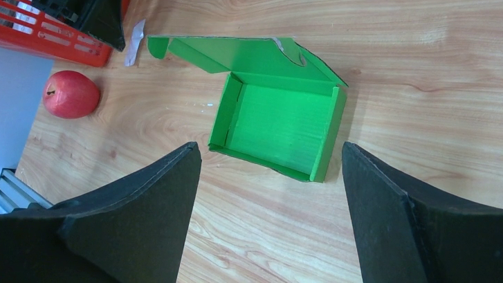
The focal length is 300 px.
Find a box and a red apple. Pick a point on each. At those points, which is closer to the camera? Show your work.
Box: pixel (284, 96), depth ~ 30.0 cm
Red apple: pixel (70, 90), depth ~ 45.9 cm
Comparison: 30.0 < 45.9
Closer to the camera: box
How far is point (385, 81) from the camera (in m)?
0.251
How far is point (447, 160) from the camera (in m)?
0.212
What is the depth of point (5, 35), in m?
0.411
